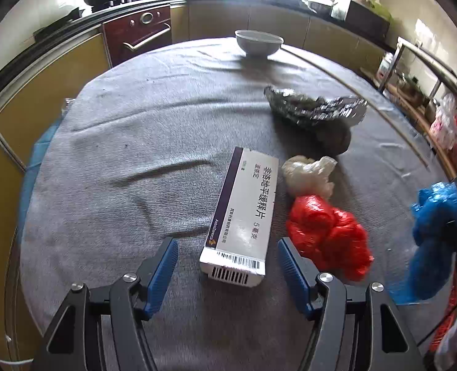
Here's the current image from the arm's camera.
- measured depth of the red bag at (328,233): 12.1 centimeters
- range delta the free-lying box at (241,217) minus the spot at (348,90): -20.7 centimeters
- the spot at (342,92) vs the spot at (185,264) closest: The spot at (185,264)
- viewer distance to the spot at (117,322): 4.5 centimeters
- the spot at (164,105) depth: 24.3 centimeters
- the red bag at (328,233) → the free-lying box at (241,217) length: 6.6 centimeters
